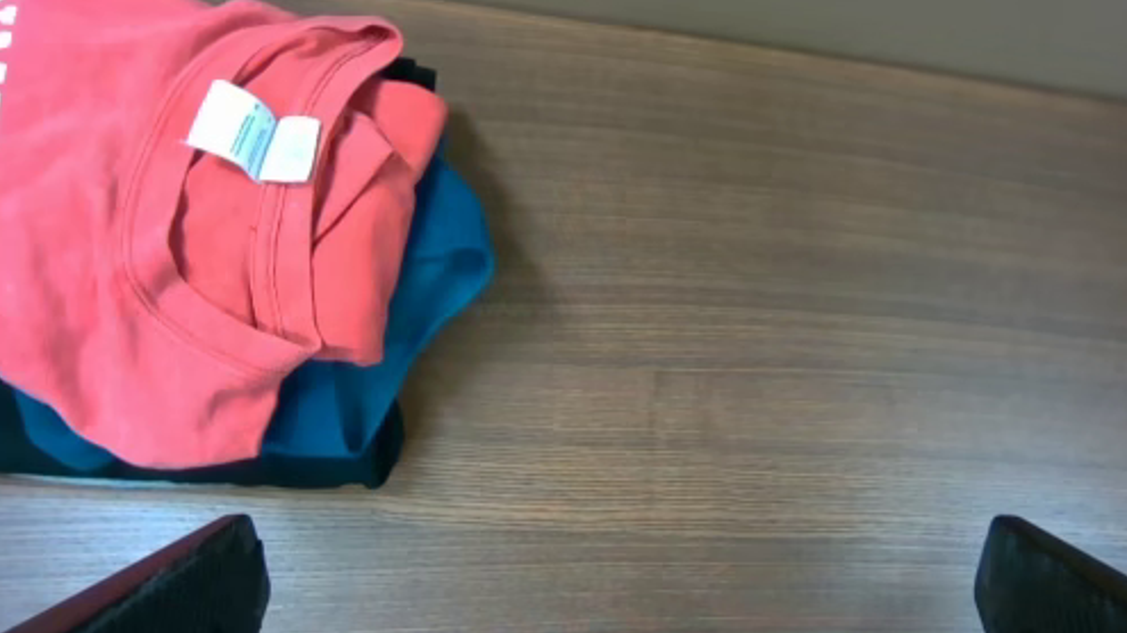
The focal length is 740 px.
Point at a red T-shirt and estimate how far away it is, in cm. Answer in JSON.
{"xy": [142, 278], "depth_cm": 30.8}
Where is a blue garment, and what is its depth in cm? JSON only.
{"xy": [335, 399], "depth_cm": 35.1}
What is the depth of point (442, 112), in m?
0.40
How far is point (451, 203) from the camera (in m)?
0.39
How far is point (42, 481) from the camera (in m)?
0.39
